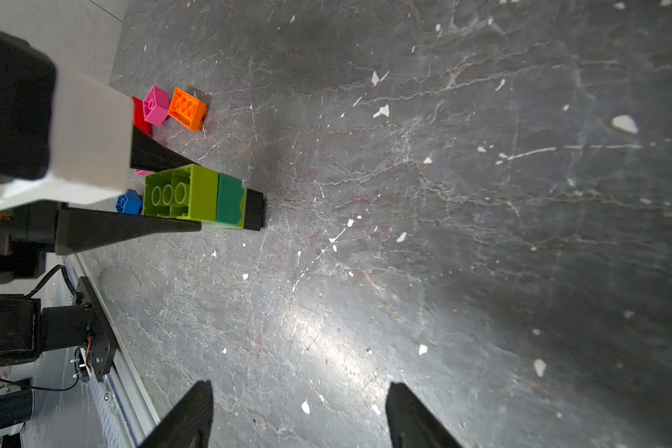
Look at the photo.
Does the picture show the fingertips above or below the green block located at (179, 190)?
below
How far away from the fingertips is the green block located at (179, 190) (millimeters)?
about 148 mm
